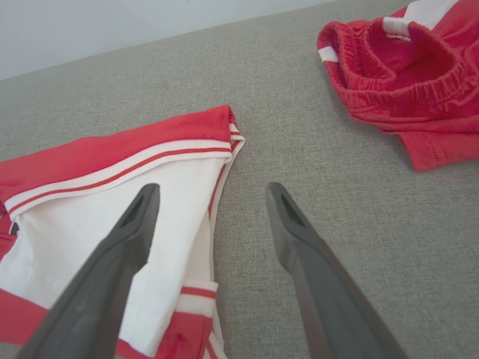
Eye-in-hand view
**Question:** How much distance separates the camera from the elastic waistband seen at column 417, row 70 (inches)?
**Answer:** Close to 7.4 in.

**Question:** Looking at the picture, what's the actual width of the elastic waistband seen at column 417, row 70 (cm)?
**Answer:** roughly 9.2 cm

